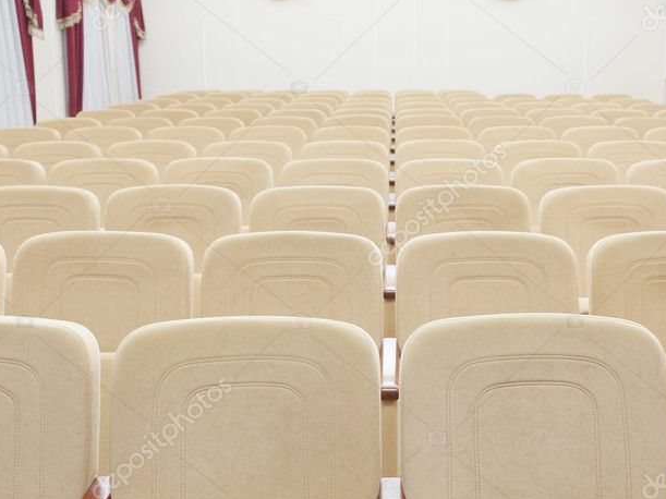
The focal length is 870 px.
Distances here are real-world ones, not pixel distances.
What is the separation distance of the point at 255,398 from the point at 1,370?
592mm

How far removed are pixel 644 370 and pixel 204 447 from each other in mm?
1027

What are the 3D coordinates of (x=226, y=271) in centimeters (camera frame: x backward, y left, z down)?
(-306, 37, 8)

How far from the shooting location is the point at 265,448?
6.58 ft

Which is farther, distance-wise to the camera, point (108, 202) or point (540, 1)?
point (540, 1)

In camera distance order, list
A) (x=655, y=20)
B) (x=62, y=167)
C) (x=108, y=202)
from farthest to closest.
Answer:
(x=655, y=20), (x=62, y=167), (x=108, y=202)

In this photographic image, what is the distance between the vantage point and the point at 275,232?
10.2 feet

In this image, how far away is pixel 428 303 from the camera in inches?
119

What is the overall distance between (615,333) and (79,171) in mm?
3727

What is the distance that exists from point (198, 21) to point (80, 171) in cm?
1300

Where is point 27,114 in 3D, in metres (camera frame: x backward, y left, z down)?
(-11.33, 3.88, -1.71)

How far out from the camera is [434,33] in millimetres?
16990

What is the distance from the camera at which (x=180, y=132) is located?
710 cm

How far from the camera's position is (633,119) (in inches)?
316

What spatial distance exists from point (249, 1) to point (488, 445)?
1623cm

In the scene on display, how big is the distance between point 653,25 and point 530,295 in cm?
1534

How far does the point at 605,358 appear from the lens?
1.96 metres

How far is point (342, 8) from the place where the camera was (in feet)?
56.0

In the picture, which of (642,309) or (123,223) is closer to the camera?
(642,309)

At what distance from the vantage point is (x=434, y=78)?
17178 mm

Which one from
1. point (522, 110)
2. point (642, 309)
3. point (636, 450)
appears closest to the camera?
point (636, 450)

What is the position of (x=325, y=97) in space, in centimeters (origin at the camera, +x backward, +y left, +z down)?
(-1219, 10, -212)

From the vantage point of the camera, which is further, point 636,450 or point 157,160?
point 157,160
